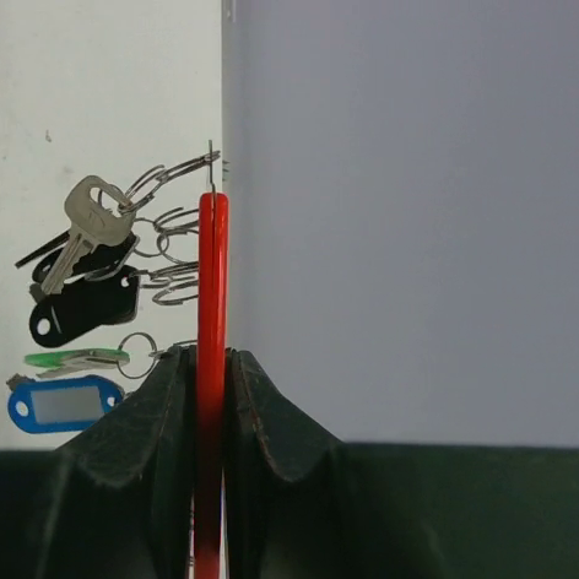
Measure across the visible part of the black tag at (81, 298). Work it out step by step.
Real size ≈ 2.0 cm
Edges: (75, 281), (93, 329)
Size in the image = √((93 − 75)² + (329 − 281)²) = 51 px
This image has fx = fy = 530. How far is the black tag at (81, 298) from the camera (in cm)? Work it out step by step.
Distance from the camera = focal length × real size / size in the image = 530 × 2.0 / 51 = 20.8 cm
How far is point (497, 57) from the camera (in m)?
0.562
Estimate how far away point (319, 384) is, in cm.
69.2
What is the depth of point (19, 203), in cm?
48.2
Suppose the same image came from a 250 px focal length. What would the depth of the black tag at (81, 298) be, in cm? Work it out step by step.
Distance from the camera = focal length × real size / size in the image = 250 × 2.0 / 51 = 9.8 cm
